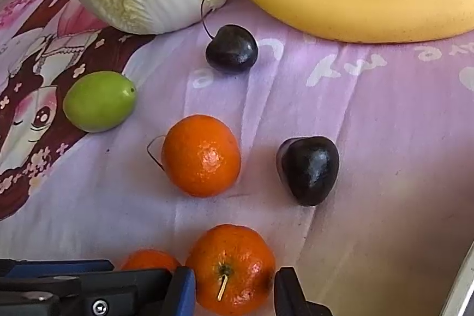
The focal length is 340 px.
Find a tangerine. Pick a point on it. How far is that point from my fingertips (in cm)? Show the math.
Where the fingertips would meet: pixel (233, 279), depth ≈ 12.9 cm
Tangerine: pixel (232, 262), depth ≈ 11.6 cm
Forward = object depth − fingertip depth = 11.6 − 12.9 = -1.3 cm
Right of the fingertips ≈ -0.1 cm
Down from the fingertips ≈ -1.0 cm
Straight-line distance = √(forward² + right² + down²) = √((-1.3)² + (-0.1)² + (-1.0)²) = 1.6 cm
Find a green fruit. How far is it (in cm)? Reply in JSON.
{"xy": [102, 99], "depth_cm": 17.9}
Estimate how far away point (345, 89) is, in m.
0.152
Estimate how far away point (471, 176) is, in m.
0.114
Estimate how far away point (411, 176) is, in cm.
12.6
